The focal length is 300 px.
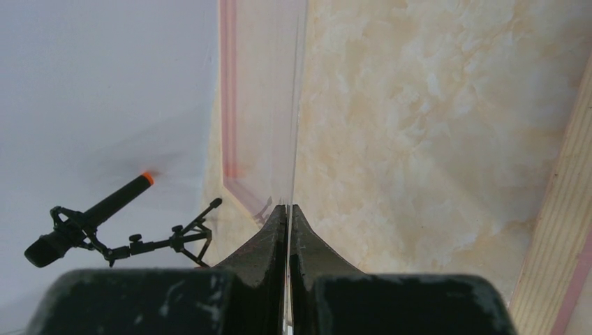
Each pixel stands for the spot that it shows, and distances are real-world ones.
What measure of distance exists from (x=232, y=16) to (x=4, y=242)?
673 mm

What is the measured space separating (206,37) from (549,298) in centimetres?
52.8

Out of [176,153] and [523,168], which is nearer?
[523,168]

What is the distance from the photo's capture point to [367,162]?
9.11 inches

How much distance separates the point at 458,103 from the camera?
0.166m

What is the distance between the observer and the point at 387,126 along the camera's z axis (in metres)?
0.210

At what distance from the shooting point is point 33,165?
53.7 cm

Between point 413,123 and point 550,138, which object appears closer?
point 550,138

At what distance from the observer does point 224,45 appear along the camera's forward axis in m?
0.438

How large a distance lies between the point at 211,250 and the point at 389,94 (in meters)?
0.608

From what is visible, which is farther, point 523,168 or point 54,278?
point 54,278

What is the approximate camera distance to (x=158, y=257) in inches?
34.67

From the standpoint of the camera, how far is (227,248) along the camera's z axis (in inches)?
22.95

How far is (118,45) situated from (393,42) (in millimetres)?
437

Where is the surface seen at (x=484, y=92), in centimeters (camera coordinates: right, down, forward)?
(9.6, -4.0, 15.3)

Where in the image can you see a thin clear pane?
(262, 118)

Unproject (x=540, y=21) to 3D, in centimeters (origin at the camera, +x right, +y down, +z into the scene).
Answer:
(10.7, -6.4, 13.0)

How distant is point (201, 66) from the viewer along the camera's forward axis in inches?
20.91
